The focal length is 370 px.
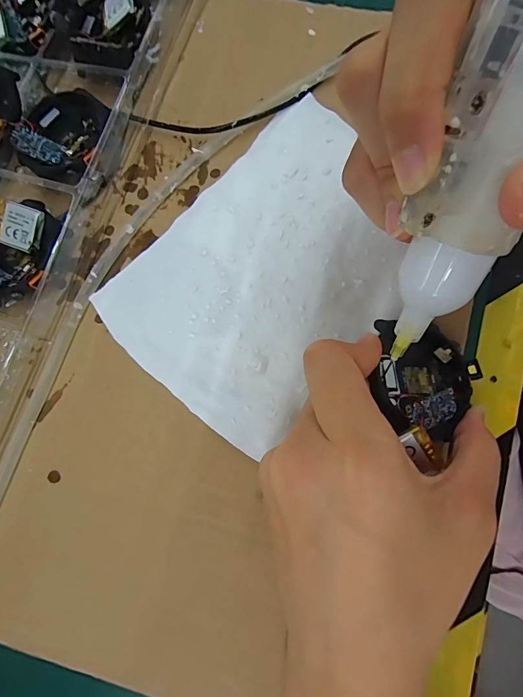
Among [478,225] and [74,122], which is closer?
[478,225]

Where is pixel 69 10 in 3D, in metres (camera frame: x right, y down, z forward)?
(-0.110, -0.194, 0.210)

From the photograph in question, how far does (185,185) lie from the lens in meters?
0.204

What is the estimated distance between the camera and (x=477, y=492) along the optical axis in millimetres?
130

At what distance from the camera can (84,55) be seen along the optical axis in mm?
205

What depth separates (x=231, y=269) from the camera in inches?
7.50

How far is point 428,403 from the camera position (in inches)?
6.08

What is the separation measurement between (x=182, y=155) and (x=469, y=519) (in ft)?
0.714

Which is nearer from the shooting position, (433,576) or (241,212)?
(433,576)

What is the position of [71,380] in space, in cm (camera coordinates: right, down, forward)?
(-9.5, 1.6, 18.4)

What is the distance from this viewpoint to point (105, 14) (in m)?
0.210

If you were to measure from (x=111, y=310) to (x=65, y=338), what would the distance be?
0.027 metres

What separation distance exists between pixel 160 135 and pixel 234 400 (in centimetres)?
15.7

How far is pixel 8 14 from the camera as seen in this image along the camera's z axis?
0.214 meters

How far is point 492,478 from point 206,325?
13.4 cm

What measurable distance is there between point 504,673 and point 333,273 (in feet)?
3.531

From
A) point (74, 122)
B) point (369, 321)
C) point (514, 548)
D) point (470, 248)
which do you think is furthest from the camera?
point (514, 548)

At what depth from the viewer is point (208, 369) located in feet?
0.594

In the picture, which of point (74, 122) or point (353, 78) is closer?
point (353, 78)

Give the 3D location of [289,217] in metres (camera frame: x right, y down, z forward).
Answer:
(0.014, -0.069, 0.194)

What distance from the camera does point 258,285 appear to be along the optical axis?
18.8 cm

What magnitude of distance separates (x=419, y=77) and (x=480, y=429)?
12.5cm

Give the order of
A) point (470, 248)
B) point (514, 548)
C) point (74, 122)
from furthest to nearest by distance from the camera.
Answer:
1. point (514, 548)
2. point (74, 122)
3. point (470, 248)
